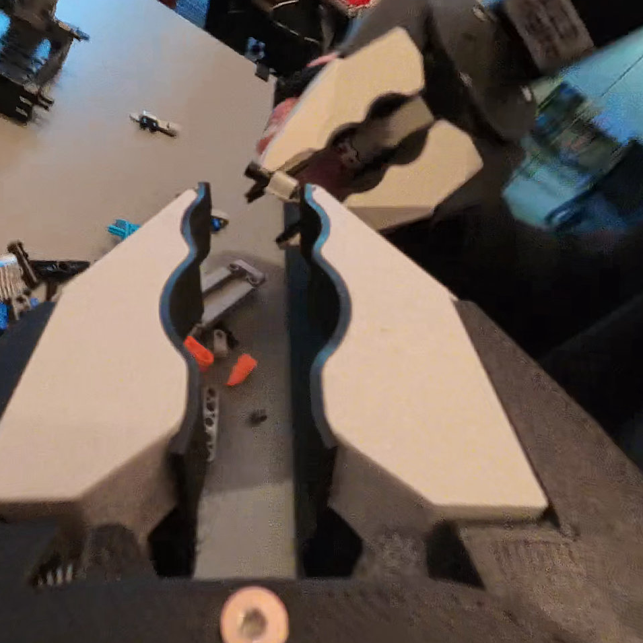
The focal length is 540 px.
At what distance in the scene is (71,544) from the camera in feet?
0.209

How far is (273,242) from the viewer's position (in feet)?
1.306

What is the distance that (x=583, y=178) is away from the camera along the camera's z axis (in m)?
4.716

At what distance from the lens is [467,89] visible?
220mm

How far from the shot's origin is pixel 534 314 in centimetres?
44.6

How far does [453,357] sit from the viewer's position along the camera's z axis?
0.286 ft

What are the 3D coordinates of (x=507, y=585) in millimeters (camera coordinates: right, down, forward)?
(18, 26, 63)

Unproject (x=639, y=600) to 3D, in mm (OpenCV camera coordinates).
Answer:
(31, 27, 63)

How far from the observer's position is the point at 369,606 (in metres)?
0.055

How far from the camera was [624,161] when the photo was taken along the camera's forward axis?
110.74 inches

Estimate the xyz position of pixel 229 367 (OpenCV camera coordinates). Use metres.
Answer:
(-0.051, 0.021, 0.289)

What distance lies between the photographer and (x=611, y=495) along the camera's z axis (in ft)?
0.236
